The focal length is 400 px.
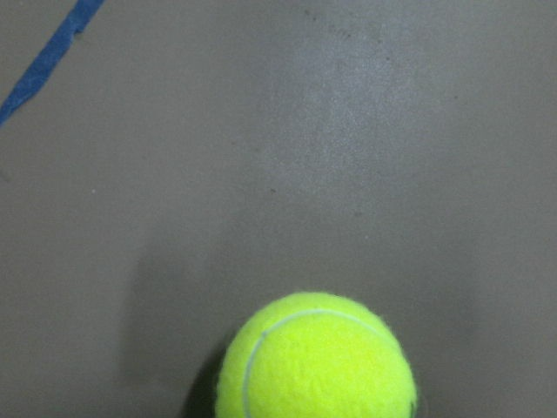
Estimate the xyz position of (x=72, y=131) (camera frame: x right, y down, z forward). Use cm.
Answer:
(-9.1, -3.3, 17.7)

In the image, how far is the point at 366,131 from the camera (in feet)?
0.641

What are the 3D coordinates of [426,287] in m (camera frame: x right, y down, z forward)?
(0.069, 0.037, 0.188)

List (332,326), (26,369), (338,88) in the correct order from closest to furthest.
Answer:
1. (332,326)
2. (26,369)
3. (338,88)

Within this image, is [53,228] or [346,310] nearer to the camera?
[346,310]

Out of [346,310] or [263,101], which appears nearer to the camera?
[346,310]

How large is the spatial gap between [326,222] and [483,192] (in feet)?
0.266

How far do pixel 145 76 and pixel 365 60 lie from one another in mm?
106

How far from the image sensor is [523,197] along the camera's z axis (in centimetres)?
20.1

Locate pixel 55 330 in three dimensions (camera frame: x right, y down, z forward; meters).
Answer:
(-0.093, 0.051, 0.166)

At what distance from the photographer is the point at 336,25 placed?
20.1 centimetres

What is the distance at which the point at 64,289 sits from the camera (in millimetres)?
168

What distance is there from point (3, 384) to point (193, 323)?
78 mm

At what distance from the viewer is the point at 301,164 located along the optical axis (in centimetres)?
18.9

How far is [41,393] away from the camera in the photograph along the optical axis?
0.530 feet

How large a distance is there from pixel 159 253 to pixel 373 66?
13.6 centimetres

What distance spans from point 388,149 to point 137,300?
0.134 metres

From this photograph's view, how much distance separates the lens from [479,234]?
19.6 centimetres

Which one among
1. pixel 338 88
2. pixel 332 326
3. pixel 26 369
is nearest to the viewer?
pixel 332 326

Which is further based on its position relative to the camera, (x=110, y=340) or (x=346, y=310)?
(x=110, y=340)

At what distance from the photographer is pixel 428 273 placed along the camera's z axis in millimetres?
189

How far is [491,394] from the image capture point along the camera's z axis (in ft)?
0.608

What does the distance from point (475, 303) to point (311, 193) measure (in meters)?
0.094
